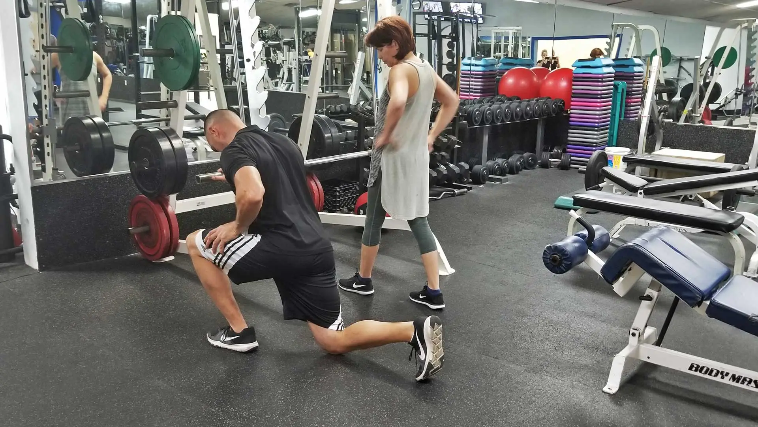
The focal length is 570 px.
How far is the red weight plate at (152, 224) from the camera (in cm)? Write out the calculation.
Edge pixels: (147, 197), (148, 260)
Real size ≈ 36.5 cm
Size in the image = √((148 − 147)² + (260 − 197)²) = 63 px
Depth = focal length × real size ÷ size in the image = 570 × 36.5 ÷ 63 = 330.2 cm
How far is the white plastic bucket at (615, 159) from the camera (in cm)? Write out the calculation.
Edge pixels: (604, 150), (631, 150)
Real size ≈ 21.2 cm
Size in the image = 631 − 604 = 27 px
Depth = focal length × real size ÷ size in the image = 570 × 21.2 ÷ 27 = 447.6 cm
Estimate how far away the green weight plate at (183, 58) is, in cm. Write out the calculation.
Edge pixels: (175, 14), (178, 90)
Real size ≈ 40.1 cm
Size in the image = √((178 − 175)² + (90 − 14)²) = 76 px
Depth = focal length × real size ÷ size in the image = 570 × 40.1 ÷ 76 = 300.8 cm
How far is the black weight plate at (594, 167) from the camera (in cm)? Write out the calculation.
Edge pixels: (601, 150), (590, 189)
Real size ≈ 28.2 cm
Size in the image = √((601 − 590)² + (189 − 150)²) = 41 px
Depth = focal length × real size ÷ size in the image = 570 × 28.2 ÷ 41 = 392.0 cm
